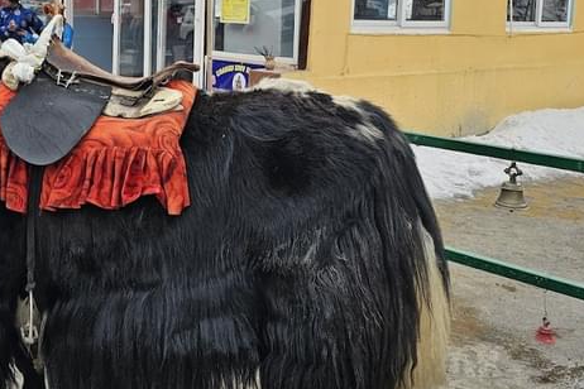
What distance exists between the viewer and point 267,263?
83.3 inches

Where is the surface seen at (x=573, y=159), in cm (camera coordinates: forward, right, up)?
(296, 105, 14)

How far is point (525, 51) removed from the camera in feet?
31.2

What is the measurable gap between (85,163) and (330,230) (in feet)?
2.38

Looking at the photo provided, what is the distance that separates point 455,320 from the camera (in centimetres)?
379

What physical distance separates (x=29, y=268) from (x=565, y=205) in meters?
5.12

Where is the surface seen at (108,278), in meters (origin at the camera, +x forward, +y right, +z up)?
(2.14, -0.54, -0.25)

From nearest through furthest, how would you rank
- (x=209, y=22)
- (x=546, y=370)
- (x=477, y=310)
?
(x=546, y=370), (x=477, y=310), (x=209, y=22)

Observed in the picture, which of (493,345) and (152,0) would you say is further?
(152,0)

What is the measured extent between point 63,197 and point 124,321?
39cm

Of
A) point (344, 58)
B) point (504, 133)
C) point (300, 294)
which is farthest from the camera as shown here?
point (504, 133)

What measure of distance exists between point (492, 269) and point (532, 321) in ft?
2.49

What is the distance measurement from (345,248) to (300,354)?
1.04 feet

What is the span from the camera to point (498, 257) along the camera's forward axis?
188 inches

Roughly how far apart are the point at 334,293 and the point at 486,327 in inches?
72.9

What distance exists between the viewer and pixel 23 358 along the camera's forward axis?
2.32 meters

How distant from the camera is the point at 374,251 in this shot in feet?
7.02

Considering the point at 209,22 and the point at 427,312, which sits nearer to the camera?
the point at 427,312

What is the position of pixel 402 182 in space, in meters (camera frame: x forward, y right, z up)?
(2.23, 0.32, 0.04)

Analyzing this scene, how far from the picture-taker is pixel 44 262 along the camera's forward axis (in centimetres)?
215

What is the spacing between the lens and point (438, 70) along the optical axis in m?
8.17

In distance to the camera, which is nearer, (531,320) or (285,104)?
(285,104)

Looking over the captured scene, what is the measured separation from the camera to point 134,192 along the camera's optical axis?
2.07 m
